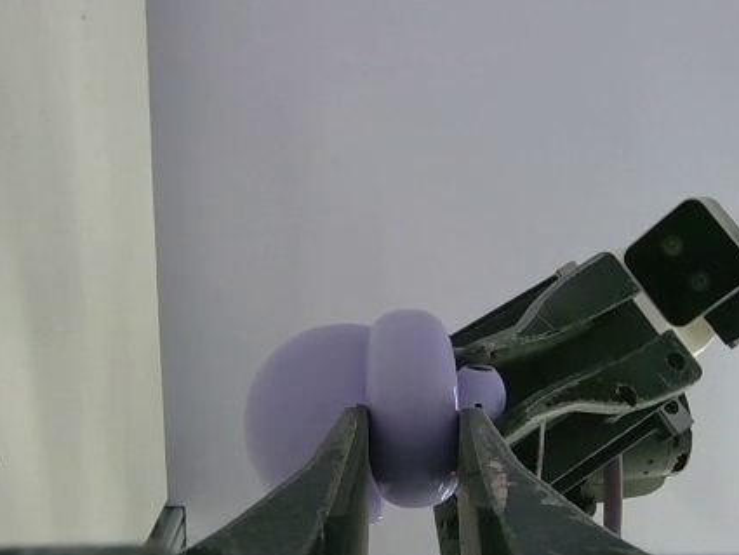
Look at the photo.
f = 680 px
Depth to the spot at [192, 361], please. 803 millimetres.
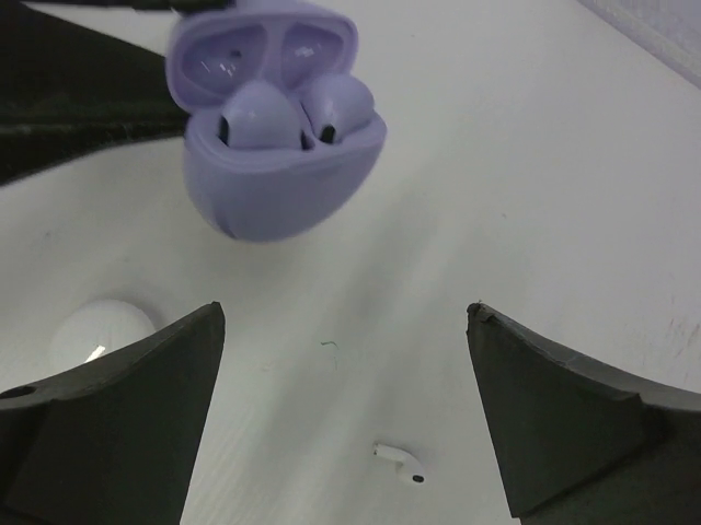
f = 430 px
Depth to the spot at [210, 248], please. 250 millimetres.
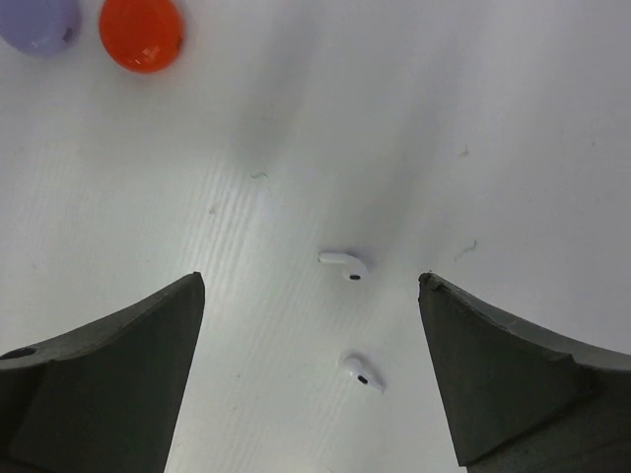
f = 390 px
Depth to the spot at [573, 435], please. 64 millimetres.
